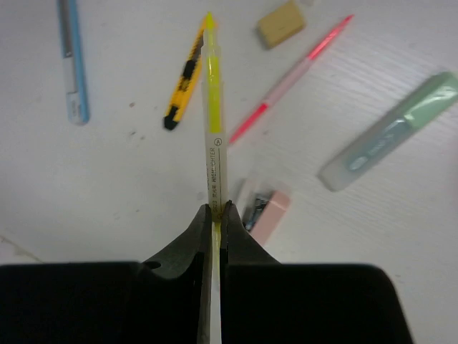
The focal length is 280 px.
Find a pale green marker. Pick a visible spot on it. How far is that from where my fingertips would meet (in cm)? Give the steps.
Where the fingertips would meet: pixel (220, 210), depth ~ 14.9 cm
Pale green marker: pixel (390, 132), depth ~ 21.5 cm
Ahead = object depth - fingertip depth = 21.5 - 14.9 = 6.6 cm
Right of the fingertips ~ 12.8 cm
Down from the fingertips ~ -5.1 cm
Distance = sqrt(ahead**2 + right**2 + down**2) = sqrt(6.6**2 + 12.8**2 + (-5.1)**2) = 15.3 cm
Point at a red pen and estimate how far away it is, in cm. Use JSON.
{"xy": [290, 79], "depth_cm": 23.4}
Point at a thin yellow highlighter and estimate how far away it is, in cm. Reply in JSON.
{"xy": [213, 122], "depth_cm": 12.1}
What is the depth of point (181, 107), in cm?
25.2
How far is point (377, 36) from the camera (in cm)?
21.7
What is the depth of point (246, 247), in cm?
8.8
